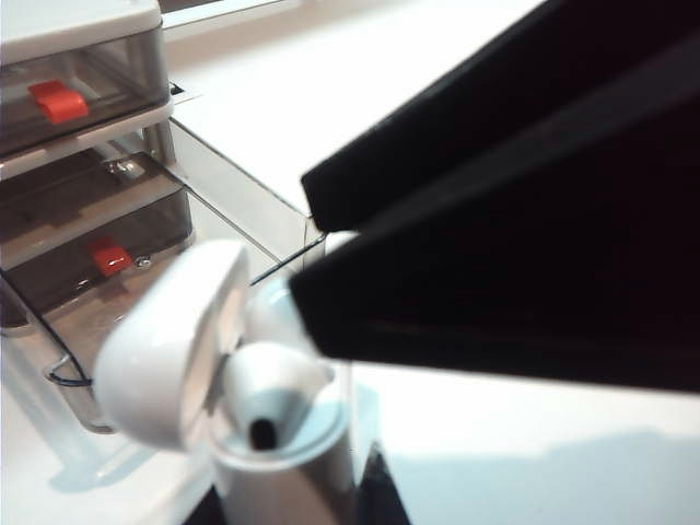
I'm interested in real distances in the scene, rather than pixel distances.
- the spot at pixel (270, 374) → the spot at pixel (575, 236) length: 4.2 centimeters.
- depth at the spot at pixel (575, 236): 5.1 centimeters.
- the spot at pixel (604, 413) camera depth: 28.9 centimeters.
